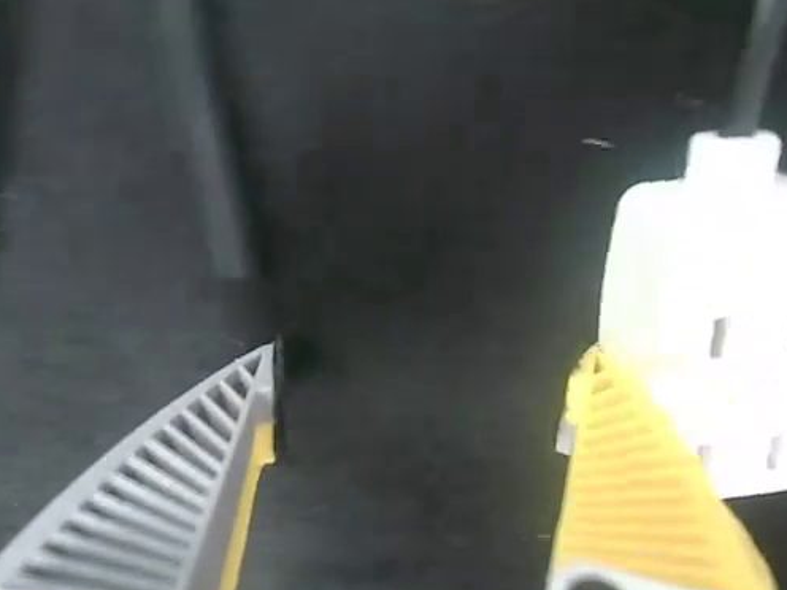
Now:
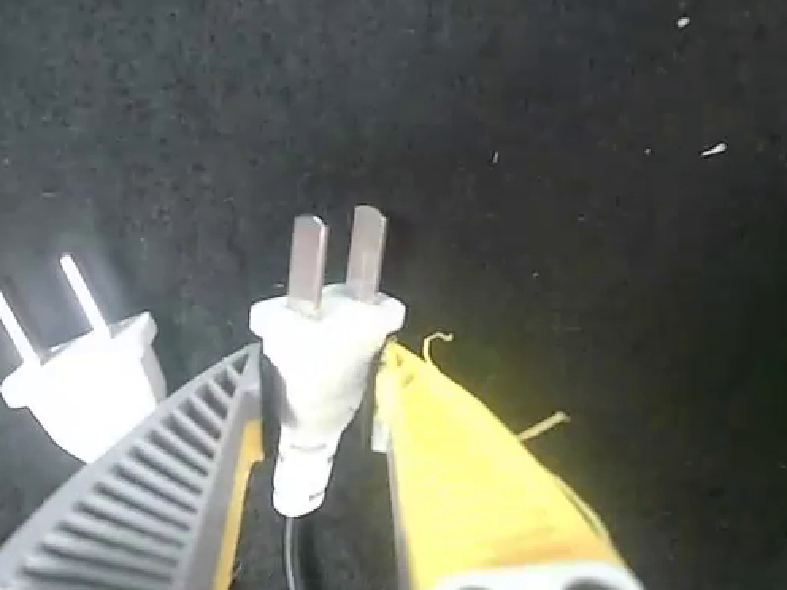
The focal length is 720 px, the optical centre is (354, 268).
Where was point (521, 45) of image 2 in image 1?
out of view
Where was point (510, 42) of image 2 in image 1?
out of view
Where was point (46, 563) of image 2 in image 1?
on the gripper
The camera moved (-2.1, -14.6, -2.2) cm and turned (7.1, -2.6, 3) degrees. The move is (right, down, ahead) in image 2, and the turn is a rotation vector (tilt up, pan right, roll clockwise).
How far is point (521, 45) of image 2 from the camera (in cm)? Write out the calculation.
Same point in image 1: out of view, so can't triangulate
Depth ≈ 10.6 cm
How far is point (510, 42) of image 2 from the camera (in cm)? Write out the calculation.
Same point in image 1: out of view, so can't triangulate
Depth ≈ 10.6 cm
